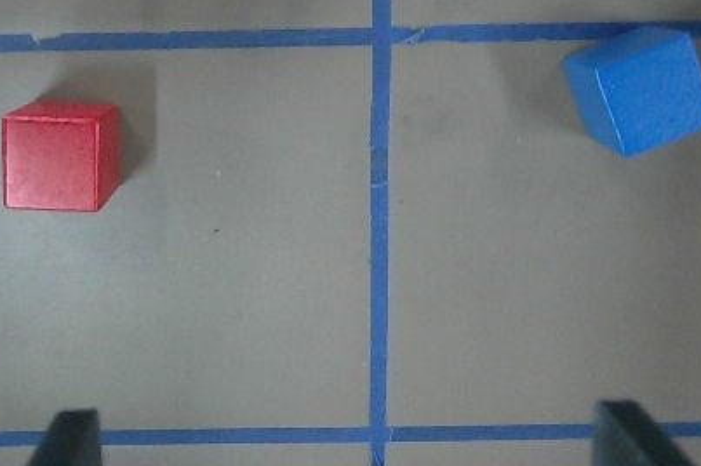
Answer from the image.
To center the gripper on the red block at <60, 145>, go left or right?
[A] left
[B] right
[A] left

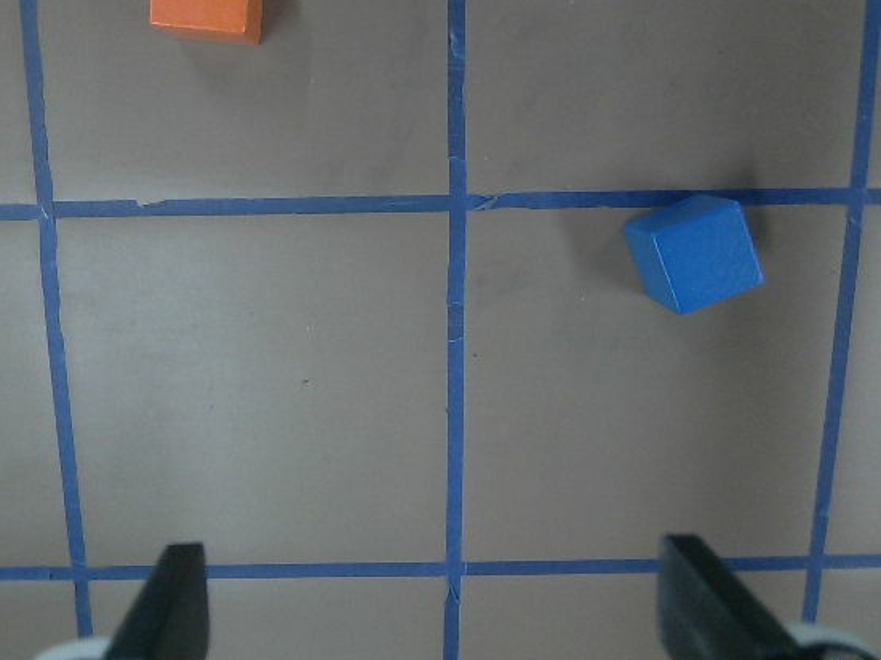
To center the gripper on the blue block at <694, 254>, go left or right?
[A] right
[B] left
[A] right

